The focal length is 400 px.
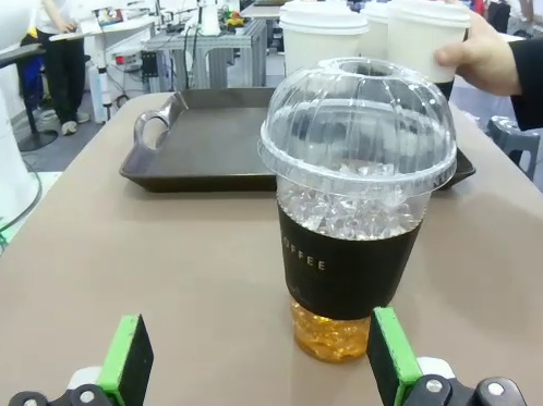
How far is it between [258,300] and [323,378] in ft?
0.262

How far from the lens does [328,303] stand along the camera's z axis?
7.78 inches

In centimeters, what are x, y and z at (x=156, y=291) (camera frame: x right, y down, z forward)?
(-9.0, 6.8, 29.3)

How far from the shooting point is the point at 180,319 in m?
0.270

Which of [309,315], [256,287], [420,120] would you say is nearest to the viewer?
[420,120]

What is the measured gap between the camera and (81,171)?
1.497 feet

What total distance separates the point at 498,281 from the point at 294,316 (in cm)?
18.2

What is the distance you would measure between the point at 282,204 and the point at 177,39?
2084mm

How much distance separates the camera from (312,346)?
23.5 centimetres

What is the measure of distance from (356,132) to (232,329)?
0.172 metres

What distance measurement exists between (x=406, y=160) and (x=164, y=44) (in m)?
2.146

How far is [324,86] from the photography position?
0.159m

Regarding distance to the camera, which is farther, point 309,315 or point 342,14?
point 342,14

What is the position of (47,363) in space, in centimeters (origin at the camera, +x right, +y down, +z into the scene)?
(-15.9, 11.2, 23.0)

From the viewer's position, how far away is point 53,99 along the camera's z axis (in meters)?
2.837

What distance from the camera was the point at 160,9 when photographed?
86.78 inches

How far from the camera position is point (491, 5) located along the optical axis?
13.389 feet

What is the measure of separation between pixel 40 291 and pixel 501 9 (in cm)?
532.7

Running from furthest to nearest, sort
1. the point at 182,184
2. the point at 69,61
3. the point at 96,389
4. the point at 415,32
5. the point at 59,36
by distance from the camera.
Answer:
the point at 69,61
the point at 59,36
the point at 182,184
the point at 415,32
the point at 96,389

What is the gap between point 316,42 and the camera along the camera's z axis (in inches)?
14.23

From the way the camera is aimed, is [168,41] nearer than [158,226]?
No

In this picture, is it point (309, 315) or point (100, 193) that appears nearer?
point (309, 315)

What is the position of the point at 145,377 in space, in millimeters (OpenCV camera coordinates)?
(-40, 55, 112)
